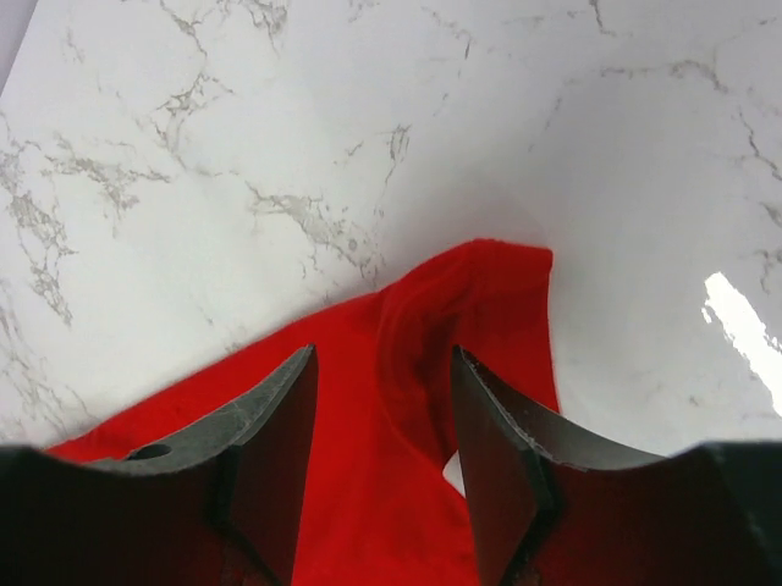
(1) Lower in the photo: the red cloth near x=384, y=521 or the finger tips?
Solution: the red cloth near x=384, y=521
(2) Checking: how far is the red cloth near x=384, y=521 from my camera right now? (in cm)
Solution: about 19.4 cm
